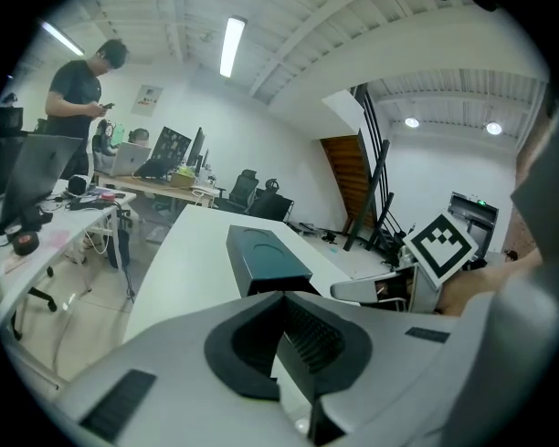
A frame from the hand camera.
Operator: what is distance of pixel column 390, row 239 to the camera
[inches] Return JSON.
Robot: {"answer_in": 189.2}
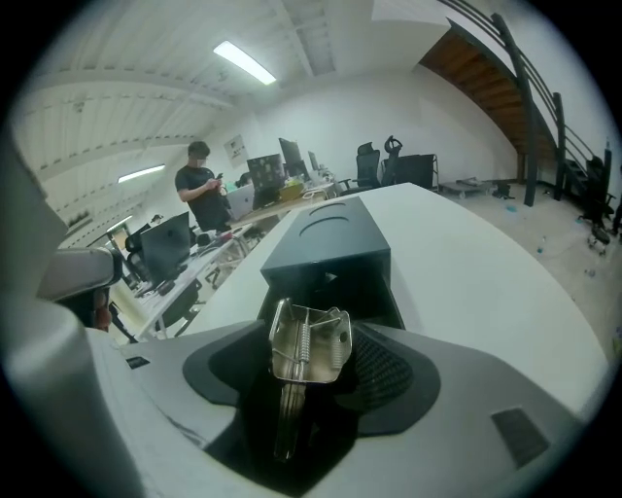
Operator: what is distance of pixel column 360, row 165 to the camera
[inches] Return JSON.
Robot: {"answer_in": 99.5}
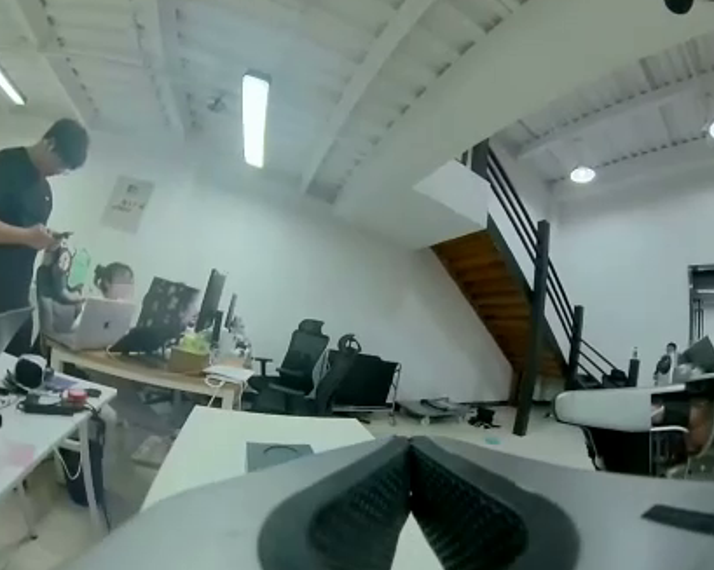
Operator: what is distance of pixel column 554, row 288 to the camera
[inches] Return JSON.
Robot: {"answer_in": 162.6}
